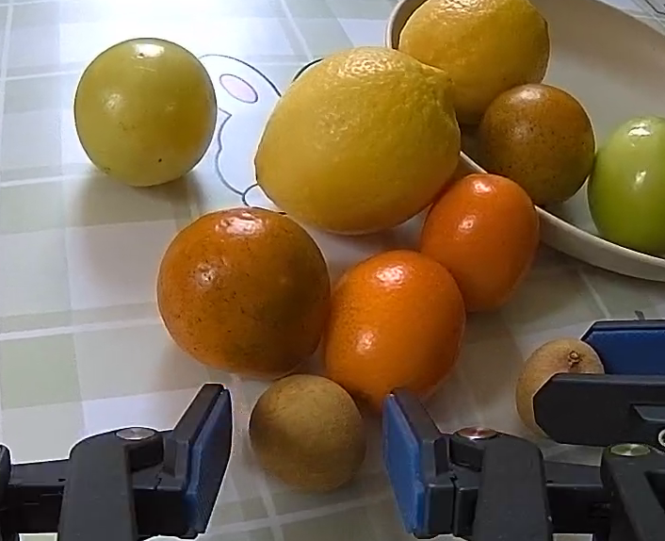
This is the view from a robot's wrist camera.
| more distant: pixel (441, 499) or pixel (609, 156) | pixel (609, 156) |
| more distant: pixel (415, 439) or pixel (365, 119) | pixel (365, 119) |
| viewer distance to pixel (23, 188) | 214 millimetres |
| measured depth of pixel (353, 151) | 192 millimetres |
| depth reading for pixel (513, 413) | 197 millimetres |
| direct distance pixel (415, 439)–pixel (513, 413) | 86 millimetres |
